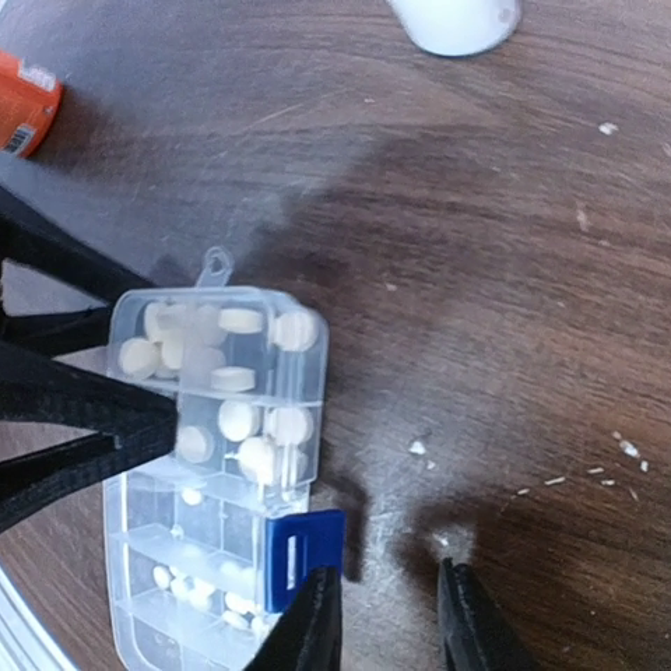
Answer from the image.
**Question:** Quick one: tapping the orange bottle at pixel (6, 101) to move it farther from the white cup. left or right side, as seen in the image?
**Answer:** right

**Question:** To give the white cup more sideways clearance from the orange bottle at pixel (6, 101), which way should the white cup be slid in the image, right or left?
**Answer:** right

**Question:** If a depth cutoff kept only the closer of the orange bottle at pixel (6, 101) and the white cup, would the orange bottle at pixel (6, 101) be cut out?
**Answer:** yes

